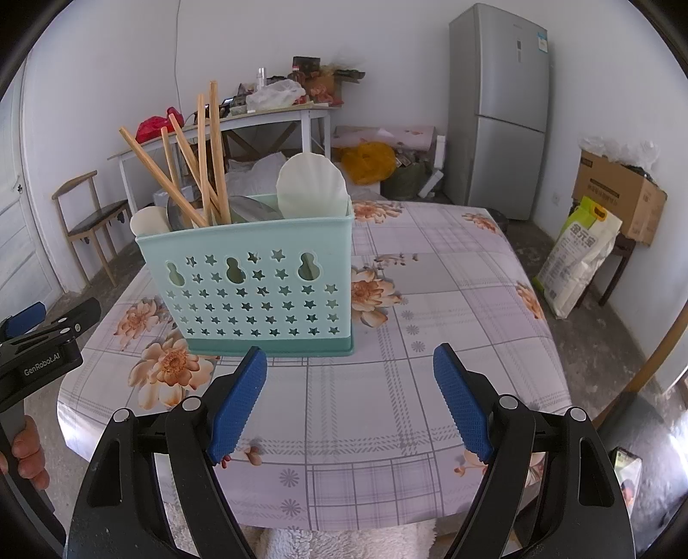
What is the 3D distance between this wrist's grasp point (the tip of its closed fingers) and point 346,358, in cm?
12.2

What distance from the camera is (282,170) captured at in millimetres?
195

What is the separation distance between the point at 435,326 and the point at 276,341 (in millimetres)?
168

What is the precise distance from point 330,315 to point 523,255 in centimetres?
150.2

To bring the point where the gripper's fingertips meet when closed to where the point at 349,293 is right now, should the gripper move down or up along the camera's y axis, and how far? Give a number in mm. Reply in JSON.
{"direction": "up", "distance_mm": 28}

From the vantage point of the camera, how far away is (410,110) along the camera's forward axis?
68.48 inches

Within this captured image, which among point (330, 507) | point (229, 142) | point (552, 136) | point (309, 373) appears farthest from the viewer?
point (229, 142)

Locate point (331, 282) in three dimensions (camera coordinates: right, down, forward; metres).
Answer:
(-0.015, 0.000, 0.198)

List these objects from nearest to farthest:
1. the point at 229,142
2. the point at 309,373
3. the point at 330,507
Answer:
the point at 330,507
the point at 309,373
the point at 229,142

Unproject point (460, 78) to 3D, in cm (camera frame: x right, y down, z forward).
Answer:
(78.5, -146.4, 135.6)

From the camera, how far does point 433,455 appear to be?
0.164 m

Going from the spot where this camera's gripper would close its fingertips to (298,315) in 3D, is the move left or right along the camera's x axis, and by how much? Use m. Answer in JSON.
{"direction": "left", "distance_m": 0.045}

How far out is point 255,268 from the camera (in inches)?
7.28

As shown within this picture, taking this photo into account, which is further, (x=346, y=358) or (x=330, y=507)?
(x=346, y=358)

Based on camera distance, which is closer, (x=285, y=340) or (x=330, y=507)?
(x=330, y=507)

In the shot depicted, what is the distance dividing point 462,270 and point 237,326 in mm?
307

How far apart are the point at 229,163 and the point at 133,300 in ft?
4.719

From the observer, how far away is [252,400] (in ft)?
0.290

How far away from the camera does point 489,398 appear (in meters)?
0.069

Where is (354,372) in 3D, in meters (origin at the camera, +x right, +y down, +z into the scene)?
(0.003, 0.082, 0.233)

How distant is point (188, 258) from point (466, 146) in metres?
1.862

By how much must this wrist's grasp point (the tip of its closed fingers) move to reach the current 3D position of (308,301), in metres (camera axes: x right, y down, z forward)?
(-0.035, -0.021, 0.080)

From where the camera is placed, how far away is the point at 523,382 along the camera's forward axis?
0.207 meters

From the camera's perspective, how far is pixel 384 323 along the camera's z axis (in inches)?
11.15

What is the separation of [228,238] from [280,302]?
0.067 metres

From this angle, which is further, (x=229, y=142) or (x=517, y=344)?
(x=229, y=142)

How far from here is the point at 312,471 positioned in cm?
15.6
